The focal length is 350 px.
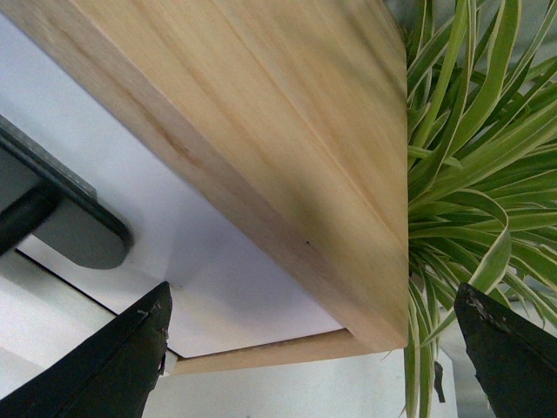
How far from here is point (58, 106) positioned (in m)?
0.065

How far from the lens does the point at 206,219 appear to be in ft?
0.252

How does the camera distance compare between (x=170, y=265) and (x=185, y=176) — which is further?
(x=170, y=265)

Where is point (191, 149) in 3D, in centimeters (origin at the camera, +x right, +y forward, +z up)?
(-1.6, 6.4, 1.2)

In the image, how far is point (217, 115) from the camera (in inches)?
2.62

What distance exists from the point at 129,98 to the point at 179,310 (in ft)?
0.242

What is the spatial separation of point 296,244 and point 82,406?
4.9 cm

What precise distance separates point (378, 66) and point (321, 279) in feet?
0.452

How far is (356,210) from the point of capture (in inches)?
3.80

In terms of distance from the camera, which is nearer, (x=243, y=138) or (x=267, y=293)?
(x=243, y=138)

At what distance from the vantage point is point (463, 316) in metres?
0.096

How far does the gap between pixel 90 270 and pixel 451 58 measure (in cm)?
20.5

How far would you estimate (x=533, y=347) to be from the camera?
7.3 centimetres

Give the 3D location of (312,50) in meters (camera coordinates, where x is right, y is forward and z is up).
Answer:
(0.012, 0.118, 0.056)

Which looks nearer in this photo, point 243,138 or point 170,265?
point 243,138

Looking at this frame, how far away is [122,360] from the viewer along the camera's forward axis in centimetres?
7.3

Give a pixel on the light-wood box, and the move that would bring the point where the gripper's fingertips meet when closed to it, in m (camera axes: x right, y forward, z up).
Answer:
(286, 148), offset (-0.006, -0.019, 0.038)

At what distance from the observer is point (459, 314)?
9.9 cm
